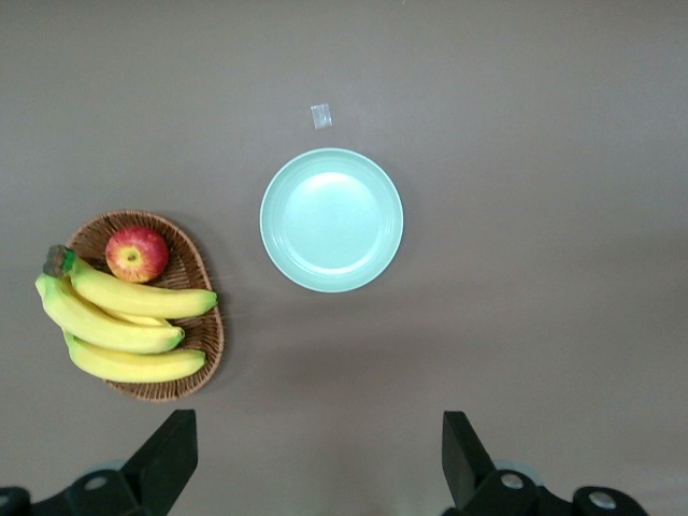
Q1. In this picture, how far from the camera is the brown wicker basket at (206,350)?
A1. 601 millimetres

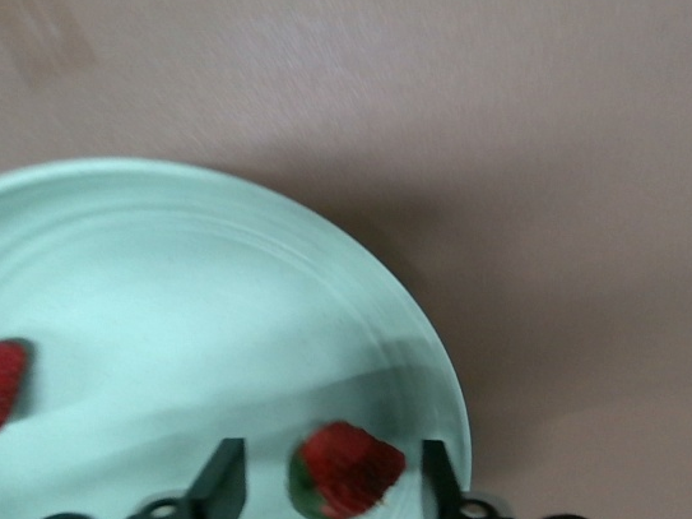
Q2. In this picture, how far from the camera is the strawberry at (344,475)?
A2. 152 millimetres

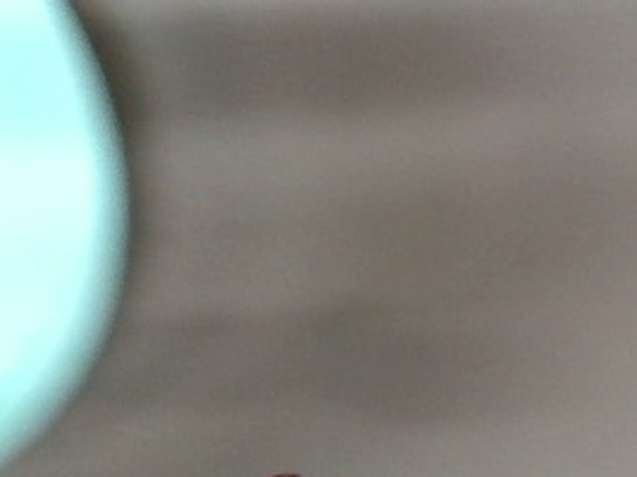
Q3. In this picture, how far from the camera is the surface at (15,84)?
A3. 232 millimetres

